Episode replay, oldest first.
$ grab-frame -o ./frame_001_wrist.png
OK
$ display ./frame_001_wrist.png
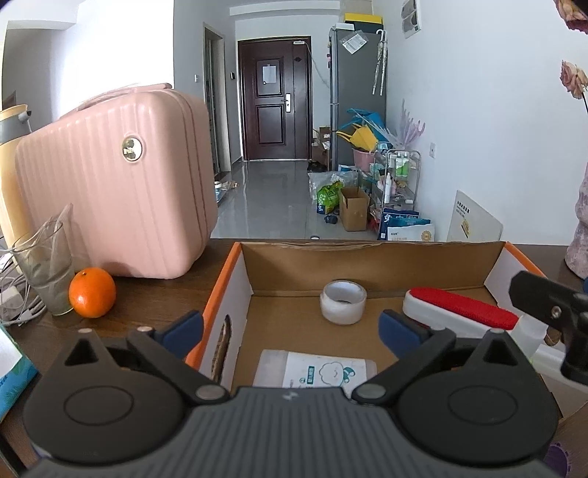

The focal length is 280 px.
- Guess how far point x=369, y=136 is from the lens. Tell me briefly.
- 227.7 cm or so.
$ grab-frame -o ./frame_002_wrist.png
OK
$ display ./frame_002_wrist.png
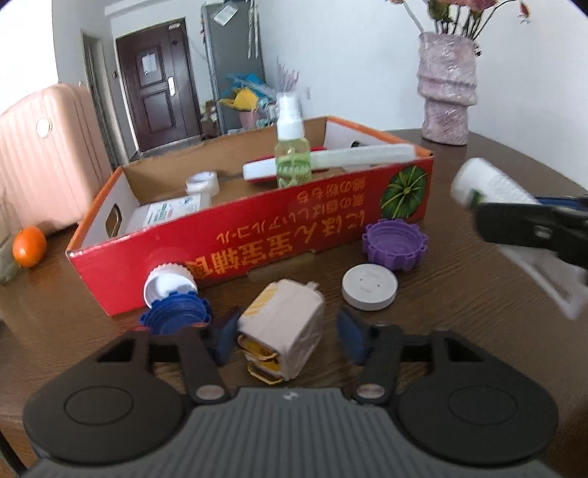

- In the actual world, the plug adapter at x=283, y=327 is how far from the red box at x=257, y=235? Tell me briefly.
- Just about 9.7 cm.
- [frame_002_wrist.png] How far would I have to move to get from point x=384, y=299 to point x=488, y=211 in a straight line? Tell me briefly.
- Straight line: 10.0 cm.
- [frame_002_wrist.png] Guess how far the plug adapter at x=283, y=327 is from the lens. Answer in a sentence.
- It's about 12.3 cm away.
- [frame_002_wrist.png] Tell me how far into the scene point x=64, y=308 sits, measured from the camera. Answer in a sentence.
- The camera is 20.9 cm from point x=64, y=308.
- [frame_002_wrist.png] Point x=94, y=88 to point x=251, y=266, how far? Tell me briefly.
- ~389.2 cm
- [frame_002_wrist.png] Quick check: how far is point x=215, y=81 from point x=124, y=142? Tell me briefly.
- Roughly 190.3 cm in a straight line.
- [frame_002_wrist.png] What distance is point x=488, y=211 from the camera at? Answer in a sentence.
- That's 10.1 cm.
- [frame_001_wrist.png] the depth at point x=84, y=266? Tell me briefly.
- Maybe 30.8 cm.
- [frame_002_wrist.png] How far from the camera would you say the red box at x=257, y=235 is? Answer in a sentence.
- Its depth is about 20.7 cm.
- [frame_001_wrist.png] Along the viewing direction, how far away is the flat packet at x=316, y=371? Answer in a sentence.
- I'd say 17.3 cm.
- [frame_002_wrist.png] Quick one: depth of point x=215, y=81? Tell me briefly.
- 245.3 cm.
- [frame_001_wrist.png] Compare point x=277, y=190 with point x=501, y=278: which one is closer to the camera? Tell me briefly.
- Point x=501, y=278, by the look of it.
